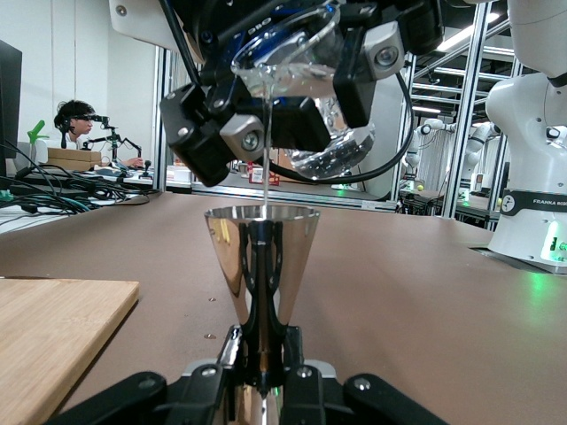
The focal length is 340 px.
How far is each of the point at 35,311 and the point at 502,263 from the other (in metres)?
0.785

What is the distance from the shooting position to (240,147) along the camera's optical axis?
0.628ft

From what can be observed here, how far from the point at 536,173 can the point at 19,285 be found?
0.869 metres

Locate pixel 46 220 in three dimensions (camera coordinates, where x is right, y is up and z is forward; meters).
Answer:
(-0.493, -0.009, 0.698)

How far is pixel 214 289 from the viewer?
41.8 cm

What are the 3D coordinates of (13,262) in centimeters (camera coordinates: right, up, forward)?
(-34.7, -5.9, 43.3)

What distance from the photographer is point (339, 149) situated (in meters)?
0.251

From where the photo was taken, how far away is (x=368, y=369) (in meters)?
0.279

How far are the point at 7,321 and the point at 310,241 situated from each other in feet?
0.872

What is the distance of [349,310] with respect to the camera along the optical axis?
0.395 meters

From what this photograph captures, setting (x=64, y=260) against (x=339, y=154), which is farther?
(x=64, y=260)

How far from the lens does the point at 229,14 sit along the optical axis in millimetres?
204

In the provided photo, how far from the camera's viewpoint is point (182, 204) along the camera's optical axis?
109.5 cm

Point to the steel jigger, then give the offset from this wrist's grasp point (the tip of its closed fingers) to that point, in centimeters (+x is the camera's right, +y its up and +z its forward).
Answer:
(263,257), offset (0.2, 4.7, -3.9)

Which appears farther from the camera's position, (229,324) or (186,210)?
(186,210)

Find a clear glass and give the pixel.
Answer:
[288,53]

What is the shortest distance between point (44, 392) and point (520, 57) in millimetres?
727

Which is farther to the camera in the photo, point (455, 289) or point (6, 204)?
point (6, 204)

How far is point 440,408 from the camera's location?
23.9cm
